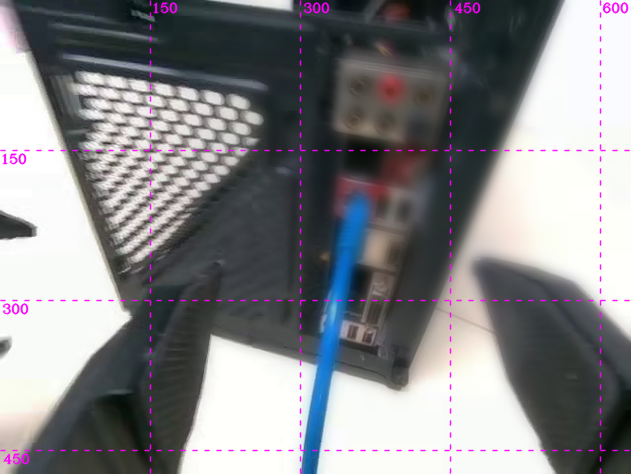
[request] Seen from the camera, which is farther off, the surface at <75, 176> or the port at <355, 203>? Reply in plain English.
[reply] Depth comparison of the surface at <75, 176> and the port at <355, 203>: the farther is the surface at <75, 176>.
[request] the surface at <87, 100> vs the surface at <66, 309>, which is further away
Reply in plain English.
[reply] Out of the surface at <87, 100> and the surface at <66, 309>, the one further from the camera is the surface at <66, 309>.
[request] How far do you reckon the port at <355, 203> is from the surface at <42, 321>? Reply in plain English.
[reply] Measured in 3D, the distance from the port at <355, 203> to the surface at <42, 321> is 22 cm.
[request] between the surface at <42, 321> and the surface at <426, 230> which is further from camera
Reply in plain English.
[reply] In terms of distance to the camera, between the surface at <42, 321> and the surface at <426, 230> the larger belongs to the surface at <42, 321>.
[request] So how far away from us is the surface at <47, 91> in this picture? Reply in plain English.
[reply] The estimated depth of the surface at <47, 91> from the camera is 17 cm.
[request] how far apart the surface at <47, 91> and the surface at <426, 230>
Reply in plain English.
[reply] distance from the surface at <47, 91> to the surface at <426, 230> is roughly 18 cm
